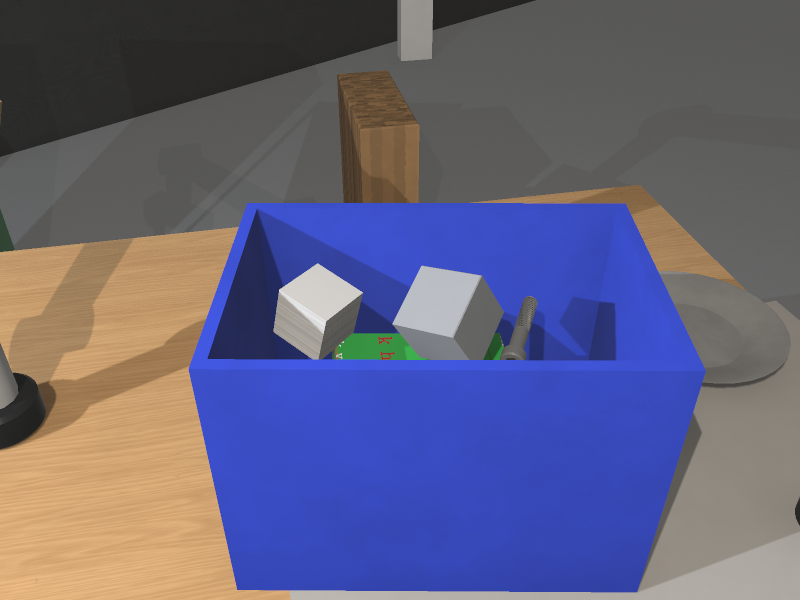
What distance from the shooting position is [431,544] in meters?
0.535

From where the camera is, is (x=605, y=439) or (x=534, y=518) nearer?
(x=605, y=439)

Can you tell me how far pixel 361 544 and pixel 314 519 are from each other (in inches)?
1.64

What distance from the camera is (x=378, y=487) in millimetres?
500

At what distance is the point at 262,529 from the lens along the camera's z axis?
0.527m

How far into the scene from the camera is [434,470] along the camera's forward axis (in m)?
0.490

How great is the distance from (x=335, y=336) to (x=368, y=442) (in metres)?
0.101

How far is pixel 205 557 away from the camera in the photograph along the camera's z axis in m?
0.593

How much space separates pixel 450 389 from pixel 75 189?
269.5 centimetres

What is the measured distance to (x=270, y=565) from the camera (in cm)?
55.1

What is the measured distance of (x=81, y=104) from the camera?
316.1 cm

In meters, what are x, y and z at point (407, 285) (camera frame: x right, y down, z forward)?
(0.006, -0.012, 0.637)

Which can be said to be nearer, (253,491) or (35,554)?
(253,491)

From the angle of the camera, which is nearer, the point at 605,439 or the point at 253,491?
the point at 605,439

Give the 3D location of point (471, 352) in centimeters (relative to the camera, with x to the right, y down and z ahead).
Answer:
(4.9, 3.6, 52.3)

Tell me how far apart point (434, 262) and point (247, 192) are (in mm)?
2263

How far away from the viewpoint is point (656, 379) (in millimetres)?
442
